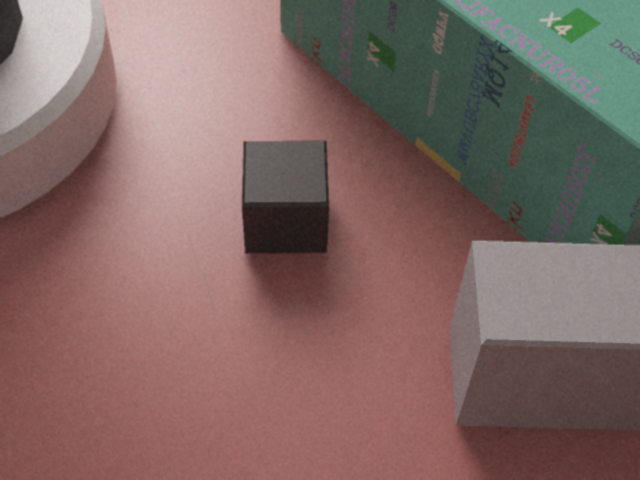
Input: Distance of the spot at [418, 439] relative to the cube seen at [285, 197]?
Output: ~0.084 m
Input: Say the depth of the cube seen at [285, 197].
Output: ~0.301 m
Input: closer to camera: the spot at [320, 67] or the spot at [619, 113]?
Output: The spot at [619, 113]
